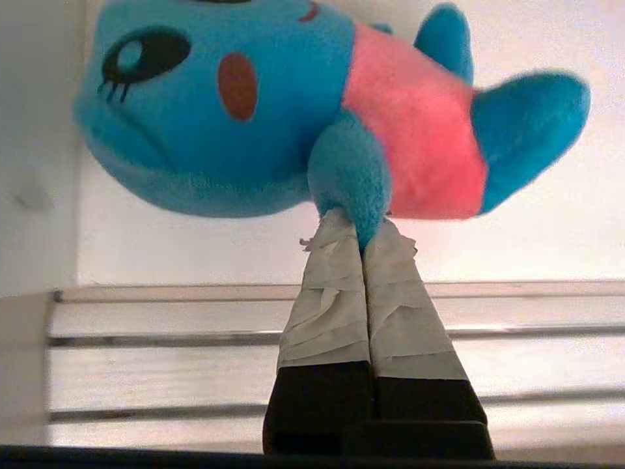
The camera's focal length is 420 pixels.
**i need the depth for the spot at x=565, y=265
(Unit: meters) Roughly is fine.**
0.27 m.

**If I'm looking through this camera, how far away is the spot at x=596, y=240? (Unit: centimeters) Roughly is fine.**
28 cm.

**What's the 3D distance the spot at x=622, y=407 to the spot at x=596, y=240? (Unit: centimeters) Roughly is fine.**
12 cm.

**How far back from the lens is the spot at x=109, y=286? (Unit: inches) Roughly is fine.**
10 in.

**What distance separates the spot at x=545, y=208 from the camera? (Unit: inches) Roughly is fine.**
11 in.

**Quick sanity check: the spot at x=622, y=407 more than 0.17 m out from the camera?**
Yes.

